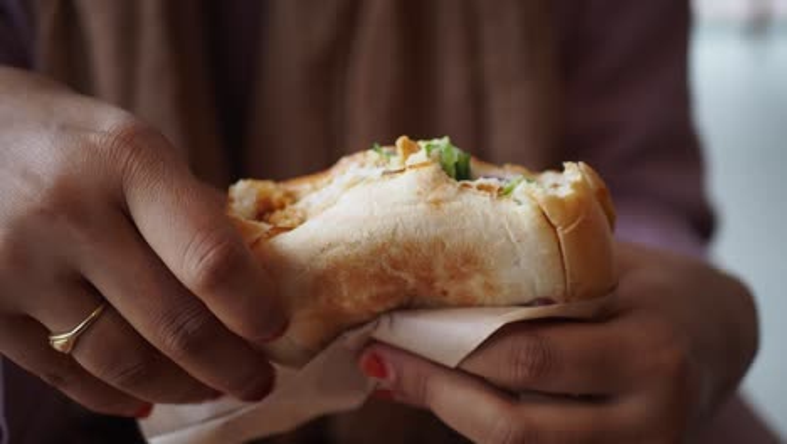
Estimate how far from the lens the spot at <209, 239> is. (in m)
0.36 m
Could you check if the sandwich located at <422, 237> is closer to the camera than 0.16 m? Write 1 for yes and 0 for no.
0
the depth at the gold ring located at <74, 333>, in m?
0.39 m
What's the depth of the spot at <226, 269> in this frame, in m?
0.36 m
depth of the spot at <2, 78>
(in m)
0.42 m
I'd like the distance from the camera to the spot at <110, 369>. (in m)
0.39 m
